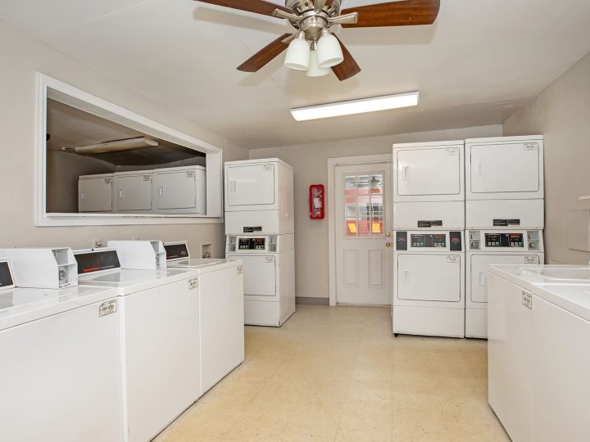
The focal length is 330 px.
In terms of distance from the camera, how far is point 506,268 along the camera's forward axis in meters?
2.06

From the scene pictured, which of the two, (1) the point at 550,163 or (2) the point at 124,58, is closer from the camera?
(2) the point at 124,58

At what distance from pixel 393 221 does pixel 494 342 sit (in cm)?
175

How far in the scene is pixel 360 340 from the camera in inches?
139

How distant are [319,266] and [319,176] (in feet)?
4.48

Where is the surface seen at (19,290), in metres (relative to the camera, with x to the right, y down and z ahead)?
(-1.39, 0.35, 1.68)

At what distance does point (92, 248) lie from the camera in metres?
2.23

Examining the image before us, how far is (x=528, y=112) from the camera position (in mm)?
3479

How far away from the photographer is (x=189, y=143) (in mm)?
3806

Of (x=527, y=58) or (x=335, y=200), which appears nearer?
(x=527, y=58)

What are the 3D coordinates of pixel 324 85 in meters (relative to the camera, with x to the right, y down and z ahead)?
(0.26, -1.20, 2.95)

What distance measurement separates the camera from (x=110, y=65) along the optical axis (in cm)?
248

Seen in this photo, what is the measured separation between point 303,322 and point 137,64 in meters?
3.27

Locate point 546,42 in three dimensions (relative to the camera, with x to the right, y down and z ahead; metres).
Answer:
(1.74, -1.23, 2.31)

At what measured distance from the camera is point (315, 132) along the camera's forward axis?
4470 millimetres

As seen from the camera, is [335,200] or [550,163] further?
[335,200]

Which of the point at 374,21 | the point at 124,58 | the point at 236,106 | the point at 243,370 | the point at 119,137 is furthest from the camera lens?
the point at 119,137

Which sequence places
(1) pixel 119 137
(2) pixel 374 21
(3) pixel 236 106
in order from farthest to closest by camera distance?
1. (1) pixel 119 137
2. (3) pixel 236 106
3. (2) pixel 374 21

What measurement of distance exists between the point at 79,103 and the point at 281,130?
2.37 m

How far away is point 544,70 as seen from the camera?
8.97ft

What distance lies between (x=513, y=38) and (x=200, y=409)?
10.7 feet

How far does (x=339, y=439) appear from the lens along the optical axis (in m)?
1.93

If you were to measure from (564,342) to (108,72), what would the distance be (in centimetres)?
323
